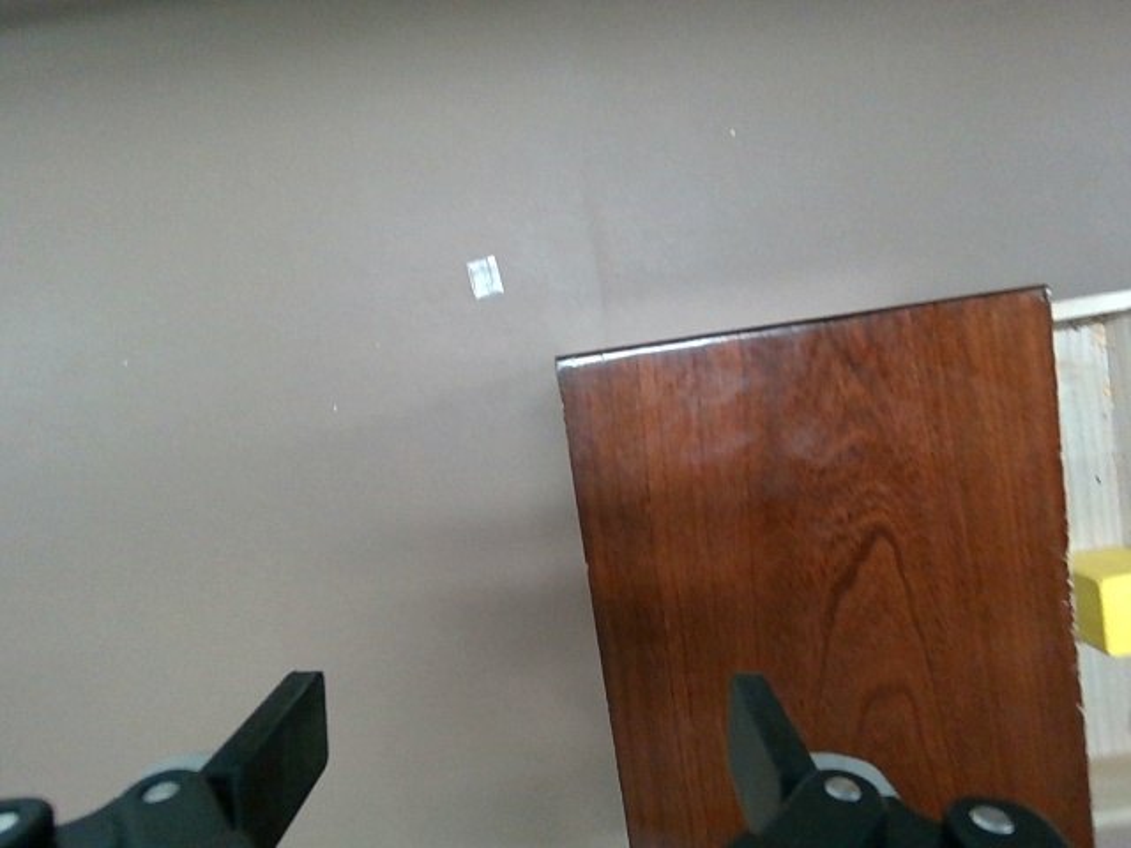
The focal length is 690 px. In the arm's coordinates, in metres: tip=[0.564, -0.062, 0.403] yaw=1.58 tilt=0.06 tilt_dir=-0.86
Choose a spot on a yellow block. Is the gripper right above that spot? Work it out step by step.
Yellow block: at (1101, 573)
Going straight down, the gripper lands at: (579, 446)
Gap right in the picture ≈ 0.324 m
Gap up in the picture ≈ -0.061 m
Picture right, in the arm's axes = (cos(yaw), sin(yaw)) = (cos(1.58), sin(1.58)) = (-0.009, 1.000)
Picture up, in the arm's axes = (-sin(yaw), cos(yaw)) = (-1.000, -0.009)
Move = gap right × picture right + gap up × picture up = 0.324 × (-0.009, 1.000) + (-0.061) × (-1.000, -0.009) = (0.058, 0.325) m
Goal = tip + move = (0.564, -0.062) + (0.058, 0.325) = (0.622, 0.263) m
Length of the move = √(0.058² + 0.325²) = 0.330 m
Lined up (within 0.02 m)? 0.330 ≥ 0.02, so no
